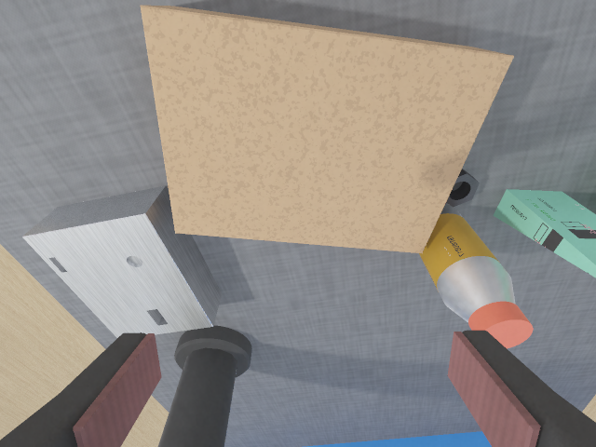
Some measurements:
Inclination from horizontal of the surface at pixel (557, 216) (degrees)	90°
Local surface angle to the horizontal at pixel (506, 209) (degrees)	90°
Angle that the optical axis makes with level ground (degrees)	54°
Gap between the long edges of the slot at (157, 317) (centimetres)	1 cm
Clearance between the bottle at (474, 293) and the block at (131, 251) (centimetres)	19 cm
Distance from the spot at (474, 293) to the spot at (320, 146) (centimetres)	13 cm
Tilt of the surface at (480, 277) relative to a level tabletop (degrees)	67°
